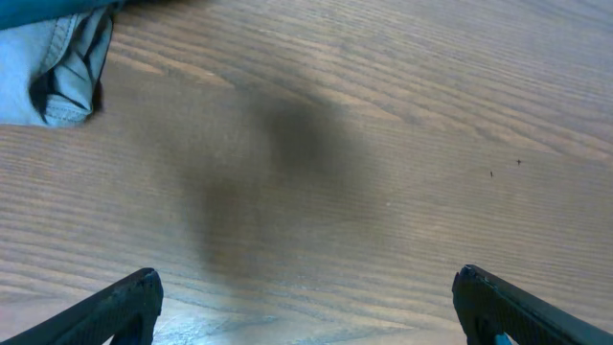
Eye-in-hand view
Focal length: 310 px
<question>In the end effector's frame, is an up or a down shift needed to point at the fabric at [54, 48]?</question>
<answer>up</answer>
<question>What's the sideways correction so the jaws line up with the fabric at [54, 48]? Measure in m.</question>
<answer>left: 0.174</answer>
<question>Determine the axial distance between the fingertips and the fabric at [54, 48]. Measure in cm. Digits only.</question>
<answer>15.6</answer>
